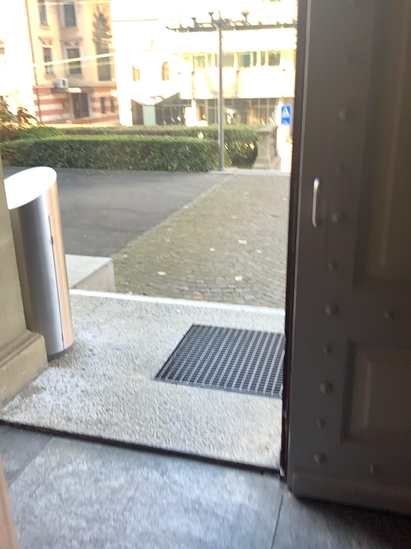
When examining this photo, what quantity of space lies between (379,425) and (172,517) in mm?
815

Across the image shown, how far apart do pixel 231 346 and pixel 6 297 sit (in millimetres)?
1334

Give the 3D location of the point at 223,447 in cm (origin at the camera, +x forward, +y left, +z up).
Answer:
(226, -8, -74)

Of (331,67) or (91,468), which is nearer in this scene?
(331,67)

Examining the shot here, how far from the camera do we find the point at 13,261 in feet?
8.39

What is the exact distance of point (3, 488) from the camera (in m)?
1.09

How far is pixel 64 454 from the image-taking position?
2.25 metres

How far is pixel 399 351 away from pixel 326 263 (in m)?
0.37

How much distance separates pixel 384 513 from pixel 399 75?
4.81 feet

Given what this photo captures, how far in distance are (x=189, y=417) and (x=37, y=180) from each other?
4.67 feet

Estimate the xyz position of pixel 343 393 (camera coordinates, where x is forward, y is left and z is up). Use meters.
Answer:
(1.77, -0.47, -0.40)

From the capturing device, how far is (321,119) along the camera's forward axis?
1.52m

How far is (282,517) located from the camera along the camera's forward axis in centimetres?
190

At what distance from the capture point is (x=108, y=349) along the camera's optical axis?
10.4 feet

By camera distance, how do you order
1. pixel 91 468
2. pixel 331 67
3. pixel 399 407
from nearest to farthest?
pixel 331 67, pixel 399 407, pixel 91 468

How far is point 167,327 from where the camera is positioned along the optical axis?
3.51 metres

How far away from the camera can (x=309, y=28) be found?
1495mm

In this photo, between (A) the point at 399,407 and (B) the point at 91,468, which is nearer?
(A) the point at 399,407

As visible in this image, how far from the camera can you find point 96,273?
14.7 feet

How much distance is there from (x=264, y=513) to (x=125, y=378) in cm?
116

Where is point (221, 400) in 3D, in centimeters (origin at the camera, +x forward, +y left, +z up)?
(259, -8, -62)

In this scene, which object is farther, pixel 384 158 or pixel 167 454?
pixel 167 454

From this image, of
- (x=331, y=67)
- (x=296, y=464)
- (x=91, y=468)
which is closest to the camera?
(x=331, y=67)
